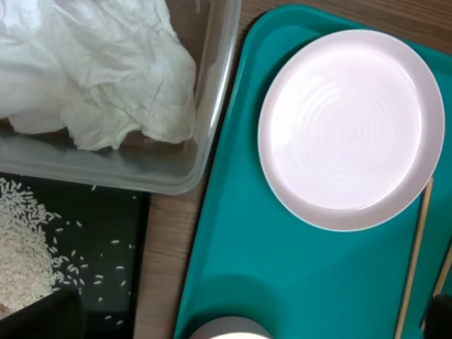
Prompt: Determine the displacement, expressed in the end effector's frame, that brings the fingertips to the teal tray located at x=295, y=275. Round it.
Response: right by 0.04 metres, then down by 0.18 metres, then forward by 0.22 metres

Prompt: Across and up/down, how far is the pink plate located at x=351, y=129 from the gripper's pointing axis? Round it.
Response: right by 0.09 metres, then down by 0.03 metres

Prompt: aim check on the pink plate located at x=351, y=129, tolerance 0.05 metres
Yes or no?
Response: no

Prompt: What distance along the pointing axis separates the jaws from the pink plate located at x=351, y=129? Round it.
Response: 0.26 metres

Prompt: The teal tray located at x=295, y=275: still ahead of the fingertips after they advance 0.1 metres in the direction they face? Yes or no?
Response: yes

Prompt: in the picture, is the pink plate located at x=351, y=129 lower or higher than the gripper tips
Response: higher

